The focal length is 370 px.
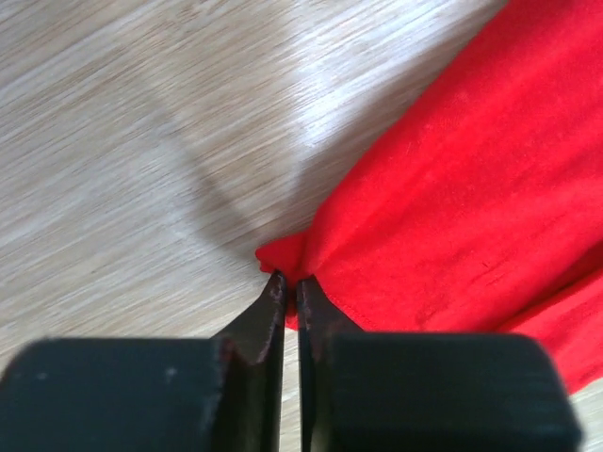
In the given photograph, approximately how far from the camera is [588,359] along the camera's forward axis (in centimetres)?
21.0

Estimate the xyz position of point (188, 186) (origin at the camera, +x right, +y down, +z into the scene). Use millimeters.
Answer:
(-38, -14, 125)

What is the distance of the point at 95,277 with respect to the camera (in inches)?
5.45

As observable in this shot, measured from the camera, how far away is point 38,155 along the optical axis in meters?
0.11

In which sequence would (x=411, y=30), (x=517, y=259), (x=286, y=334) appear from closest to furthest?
(x=286, y=334) → (x=411, y=30) → (x=517, y=259)

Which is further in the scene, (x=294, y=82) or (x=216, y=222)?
(x=216, y=222)

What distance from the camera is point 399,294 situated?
0.531ft

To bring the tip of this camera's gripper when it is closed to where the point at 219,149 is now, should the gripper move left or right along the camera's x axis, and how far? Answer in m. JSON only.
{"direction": "left", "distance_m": 0.024}

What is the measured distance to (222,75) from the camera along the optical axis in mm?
108

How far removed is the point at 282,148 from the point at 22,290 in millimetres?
110

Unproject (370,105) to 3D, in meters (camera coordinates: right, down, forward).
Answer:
(0.022, -0.040, 0.120)

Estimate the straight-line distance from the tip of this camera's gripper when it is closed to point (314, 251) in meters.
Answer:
0.01

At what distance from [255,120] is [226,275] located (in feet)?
0.21

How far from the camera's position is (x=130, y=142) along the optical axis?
0.11 metres

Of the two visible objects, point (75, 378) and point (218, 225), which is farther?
point (218, 225)

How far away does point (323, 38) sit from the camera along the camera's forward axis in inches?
4.21

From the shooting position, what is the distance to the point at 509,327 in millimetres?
180

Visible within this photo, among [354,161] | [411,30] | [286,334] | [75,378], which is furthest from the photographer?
[354,161]

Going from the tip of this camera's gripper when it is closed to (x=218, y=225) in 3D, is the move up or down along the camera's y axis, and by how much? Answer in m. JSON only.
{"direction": "up", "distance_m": 0.019}

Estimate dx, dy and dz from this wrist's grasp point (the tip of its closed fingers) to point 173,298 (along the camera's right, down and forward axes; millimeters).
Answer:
(-49, 11, 1)

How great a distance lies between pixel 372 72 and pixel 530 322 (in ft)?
0.48

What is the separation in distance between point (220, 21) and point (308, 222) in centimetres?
7.2

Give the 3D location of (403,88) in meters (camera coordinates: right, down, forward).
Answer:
(0.033, -0.045, 0.119)

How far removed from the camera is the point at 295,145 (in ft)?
0.41

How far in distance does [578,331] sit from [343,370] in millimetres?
218

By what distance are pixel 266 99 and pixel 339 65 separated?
25 mm
